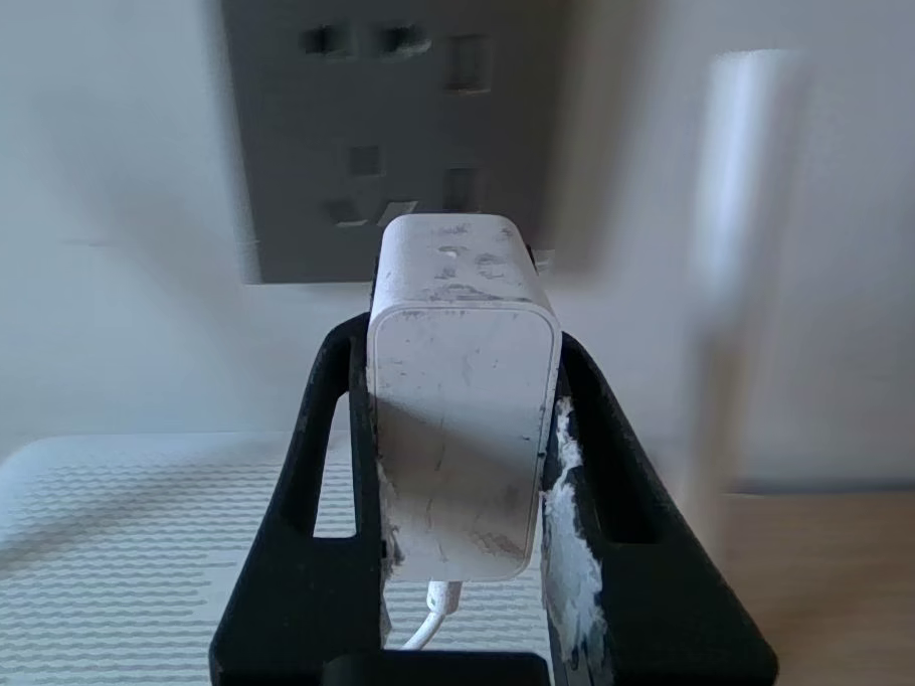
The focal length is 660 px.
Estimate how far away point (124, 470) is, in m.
0.238
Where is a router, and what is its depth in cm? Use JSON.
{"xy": [83, 562], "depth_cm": 21.8}
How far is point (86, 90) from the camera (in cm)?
16.6
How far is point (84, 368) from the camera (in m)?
0.218
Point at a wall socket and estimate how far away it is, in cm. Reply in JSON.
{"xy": [394, 132], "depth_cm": 16.7}
